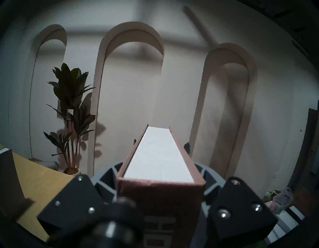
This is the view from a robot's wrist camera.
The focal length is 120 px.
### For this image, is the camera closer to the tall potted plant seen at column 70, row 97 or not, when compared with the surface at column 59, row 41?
yes

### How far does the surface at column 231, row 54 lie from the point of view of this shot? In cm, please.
154 cm

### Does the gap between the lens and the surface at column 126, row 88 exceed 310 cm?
no

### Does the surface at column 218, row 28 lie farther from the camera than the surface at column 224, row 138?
no

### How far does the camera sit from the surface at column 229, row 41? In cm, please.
134 cm

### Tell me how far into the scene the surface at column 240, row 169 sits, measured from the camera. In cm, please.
161 cm

